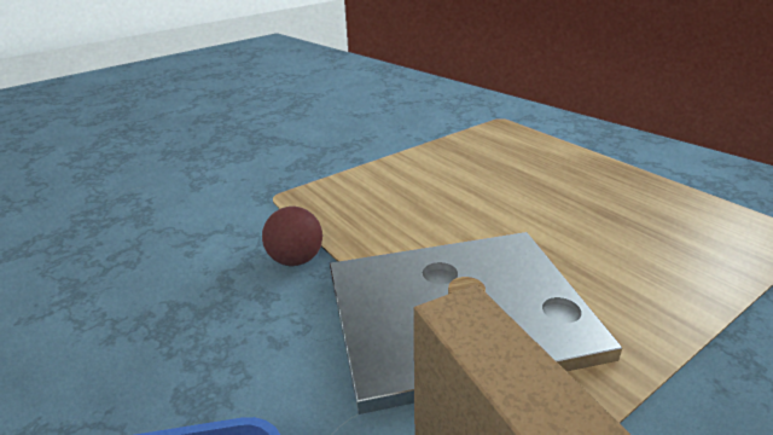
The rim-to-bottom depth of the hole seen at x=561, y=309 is 4 mm.
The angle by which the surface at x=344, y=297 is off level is 1°.
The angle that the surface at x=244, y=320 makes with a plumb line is 90°.
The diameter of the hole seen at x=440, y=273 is 22 mm.
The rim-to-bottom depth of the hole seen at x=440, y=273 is 6 mm.
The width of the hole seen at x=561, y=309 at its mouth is 21 mm.
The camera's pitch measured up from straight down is 58°.
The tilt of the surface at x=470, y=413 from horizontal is 90°.
